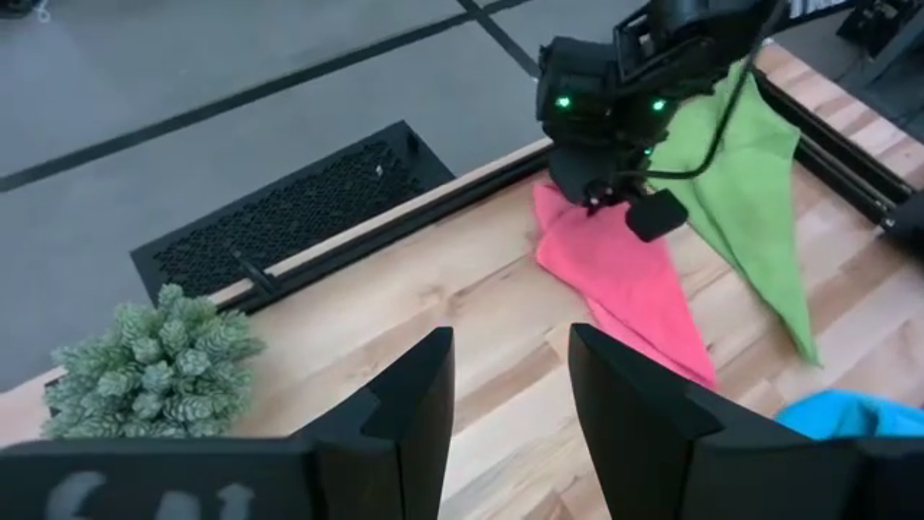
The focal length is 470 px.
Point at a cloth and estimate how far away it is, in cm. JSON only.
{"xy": [737, 200], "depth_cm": 61.1}
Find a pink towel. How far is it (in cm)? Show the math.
Position in the image: (617, 269)
Edge pixels: (538, 185), (714, 370)
Span in the image = sqrt((714 - 538)**2 + (370 - 185)**2) = 255 px
Physical span ~ 29.4 cm
Depth = focal length * physical span / span in the image = 470 * 29.4 / 255 = 54.2 cm
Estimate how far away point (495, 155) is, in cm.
172.9
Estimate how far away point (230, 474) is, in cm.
3.5
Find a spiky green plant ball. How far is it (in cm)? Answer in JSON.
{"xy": [155, 382], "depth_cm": 34.7}
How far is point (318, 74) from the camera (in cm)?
192.2
